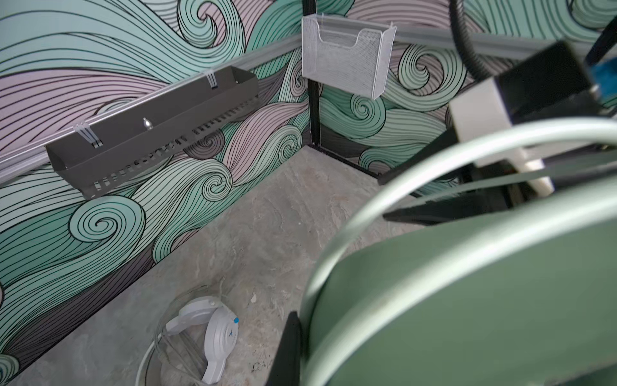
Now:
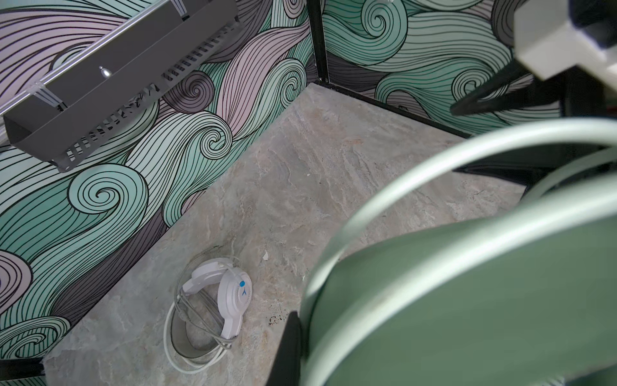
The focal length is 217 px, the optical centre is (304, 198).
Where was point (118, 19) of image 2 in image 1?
[161, 83]
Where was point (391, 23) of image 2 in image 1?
[373, 112]
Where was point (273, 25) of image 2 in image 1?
[280, 100]
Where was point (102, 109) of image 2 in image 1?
[139, 151]
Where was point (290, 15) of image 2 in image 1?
[294, 94]
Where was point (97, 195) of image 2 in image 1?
[97, 224]
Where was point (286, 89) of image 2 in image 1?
[284, 148]
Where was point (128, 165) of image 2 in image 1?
[134, 198]
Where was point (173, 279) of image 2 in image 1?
[153, 318]
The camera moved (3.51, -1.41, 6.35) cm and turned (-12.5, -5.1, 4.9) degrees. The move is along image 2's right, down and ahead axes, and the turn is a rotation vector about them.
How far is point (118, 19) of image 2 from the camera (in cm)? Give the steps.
Match in image 1: (161, 83)
Lens distortion: small, but non-square pixels can throw off triangulation
Depth: about 40.7 cm
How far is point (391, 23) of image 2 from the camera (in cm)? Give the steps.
Match in image 1: (373, 112)
Lens distortion: small, but non-square pixels can throw off triangulation
Depth: about 58.1 cm
